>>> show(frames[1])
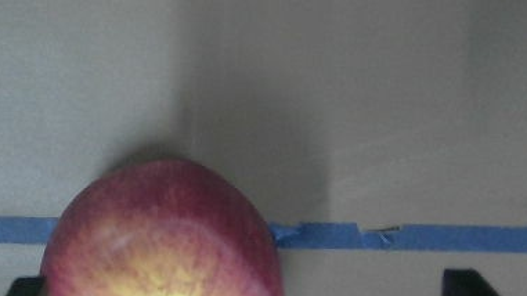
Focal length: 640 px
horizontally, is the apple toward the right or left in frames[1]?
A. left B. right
A
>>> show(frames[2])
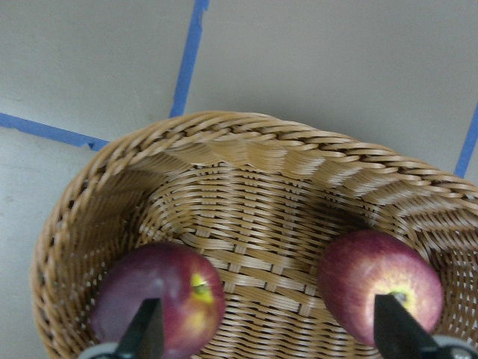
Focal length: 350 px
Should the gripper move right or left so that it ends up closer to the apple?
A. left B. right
B
